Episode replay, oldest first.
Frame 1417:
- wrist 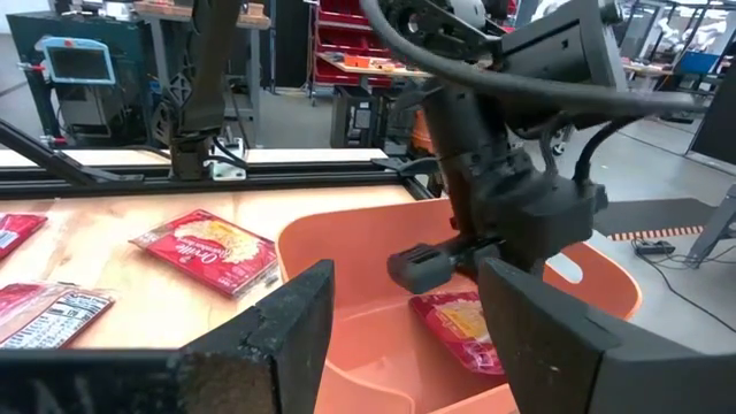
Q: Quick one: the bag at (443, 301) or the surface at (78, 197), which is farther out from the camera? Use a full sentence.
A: Between the surface at (78, 197) and the bag at (443, 301), the one lying at greater depth is the surface at (78, 197).
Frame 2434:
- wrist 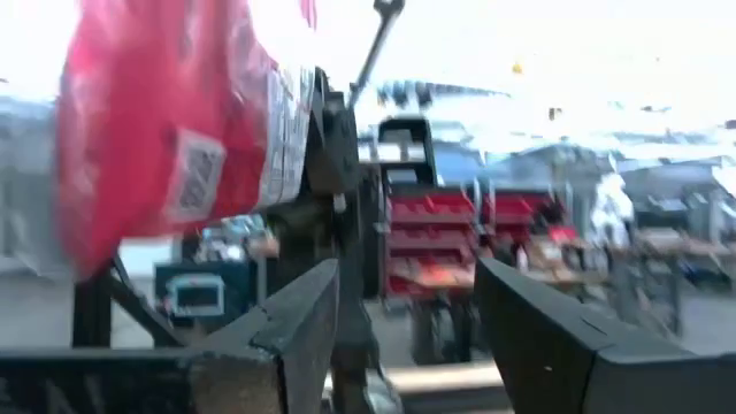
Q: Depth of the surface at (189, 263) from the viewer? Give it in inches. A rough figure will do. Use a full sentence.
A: The picture puts the surface at (189, 263) at a depth of 95 inches.
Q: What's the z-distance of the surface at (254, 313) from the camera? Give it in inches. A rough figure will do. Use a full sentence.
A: The distance from the camera to the surface at (254, 313) is 3 inches.
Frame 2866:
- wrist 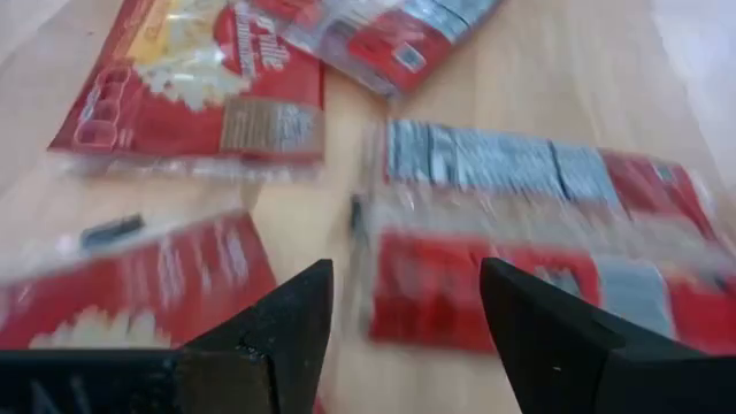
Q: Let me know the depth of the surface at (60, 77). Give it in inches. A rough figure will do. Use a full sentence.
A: Relative to the camera, the surface at (60, 77) sits at a depth of 7 inches.
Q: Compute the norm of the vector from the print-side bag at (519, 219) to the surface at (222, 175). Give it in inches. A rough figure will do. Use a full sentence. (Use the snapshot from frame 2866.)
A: The distance separating the print-side bag at (519, 219) and the surface at (222, 175) is roughly 5 inches.
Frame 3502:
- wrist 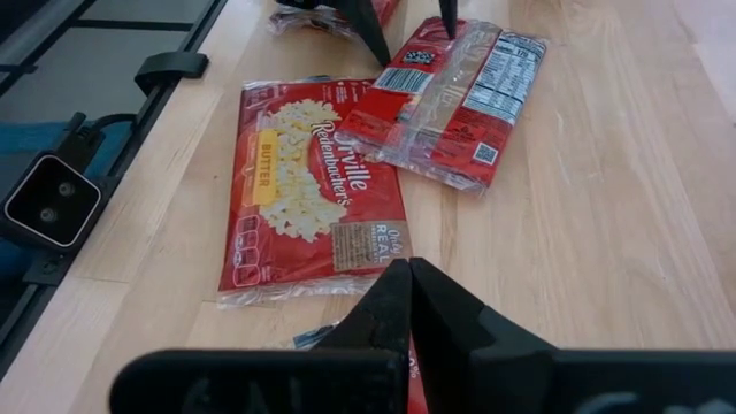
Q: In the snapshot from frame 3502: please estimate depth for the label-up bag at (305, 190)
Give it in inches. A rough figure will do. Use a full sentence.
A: From where the picture was taken, the label-up bag at (305, 190) is about 9 inches away.
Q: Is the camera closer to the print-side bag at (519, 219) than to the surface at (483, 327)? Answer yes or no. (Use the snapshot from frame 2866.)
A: No
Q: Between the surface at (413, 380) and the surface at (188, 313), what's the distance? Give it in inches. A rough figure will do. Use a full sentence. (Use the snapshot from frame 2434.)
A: The direct distance between the surface at (413, 380) and the surface at (188, 313) works out to 81 inches.
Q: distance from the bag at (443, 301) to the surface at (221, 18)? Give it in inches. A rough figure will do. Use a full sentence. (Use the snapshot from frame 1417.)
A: In the real scene, the bag at (443, 301) and the surface at (221, 18) are separated by 16 inches, point to point.
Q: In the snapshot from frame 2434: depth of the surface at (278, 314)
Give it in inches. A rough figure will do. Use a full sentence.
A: The depth of the surface at (278, 314) is 3 inches.
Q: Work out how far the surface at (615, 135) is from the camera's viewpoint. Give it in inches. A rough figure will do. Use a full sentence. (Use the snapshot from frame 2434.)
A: Looking through the camera, the surface at (615, 135) is about 184 inches away.
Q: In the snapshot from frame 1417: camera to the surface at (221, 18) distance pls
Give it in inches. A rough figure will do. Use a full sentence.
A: The z-distance from the camera to the surface at (221, 18) is 17 inches.
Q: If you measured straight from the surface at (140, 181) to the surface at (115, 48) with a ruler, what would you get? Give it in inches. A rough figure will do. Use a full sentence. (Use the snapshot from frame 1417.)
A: As the crow flies, the surface at (140, 181) to the surface at (115, 48) is 82 inches.
